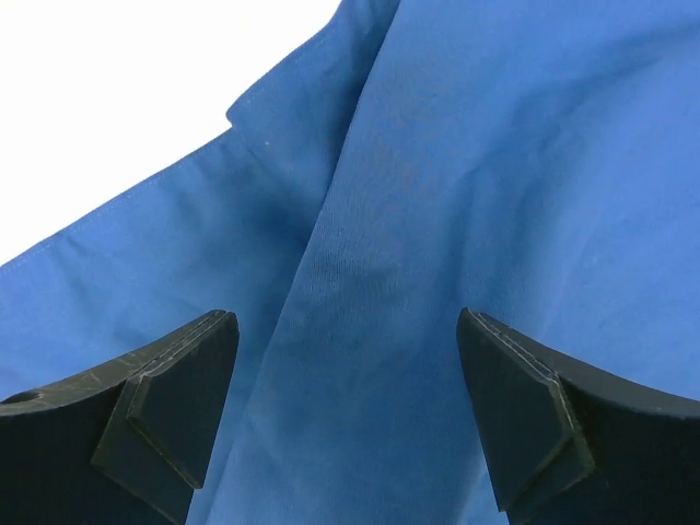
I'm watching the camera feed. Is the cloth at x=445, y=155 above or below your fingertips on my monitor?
Above.
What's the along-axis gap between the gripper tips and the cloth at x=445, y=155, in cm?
Around 5.9 centimetres.
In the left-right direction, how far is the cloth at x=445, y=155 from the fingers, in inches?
1.6 inches right.
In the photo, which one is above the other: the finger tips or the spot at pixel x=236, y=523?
The finger tips.
